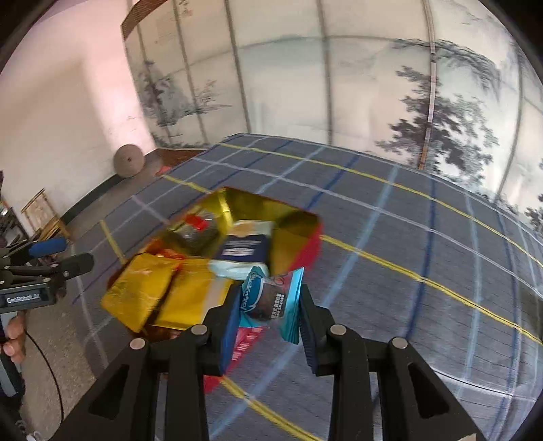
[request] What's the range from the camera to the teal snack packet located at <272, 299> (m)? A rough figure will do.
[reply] 0.10
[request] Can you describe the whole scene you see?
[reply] My dark gripper is holding a shiny, pale teal packet above a table with a grey cloth striped in blue and yellow. An open reddish box holding yellow and pale packets sits on the table, and part of another robot arm is visible at the left edge. Behind the table are pale panels with dark, tree-like patterns.
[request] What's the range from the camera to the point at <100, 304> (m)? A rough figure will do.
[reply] 0.23
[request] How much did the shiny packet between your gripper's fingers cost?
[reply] I can't tell its cost from this photo.
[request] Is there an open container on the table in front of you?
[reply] Yes, an open container is sitting on the table.
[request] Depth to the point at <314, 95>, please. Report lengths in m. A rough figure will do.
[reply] 0.85
